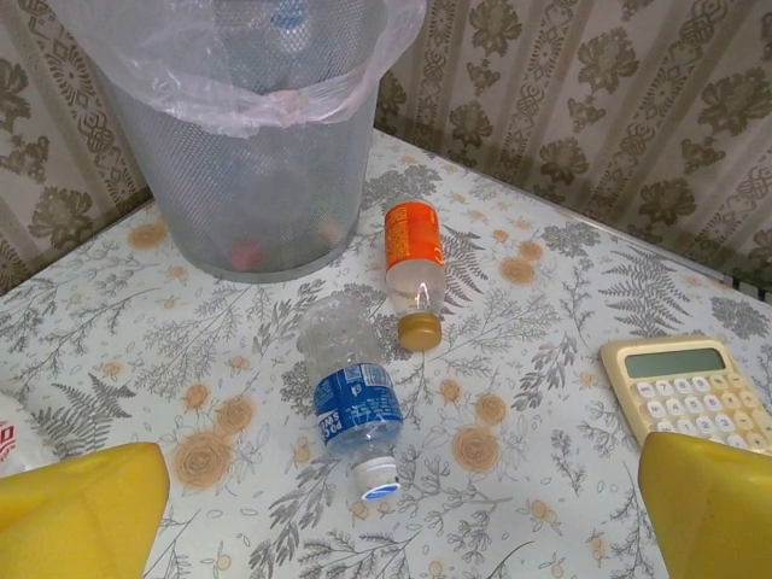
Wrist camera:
Suppose the calculator at pixel (694, 389) is slid to the right in the camera's view while the gripper stays still. Relative to the gripper, is the calculator at pixel (694, 389) moving away from it or toward it?
=> away from it
Would nudging the blue-labelled bottle at pixel (357, 409) leftward in the camera's view give it more room from the calculator at pixel (694, 389)?
=> yes
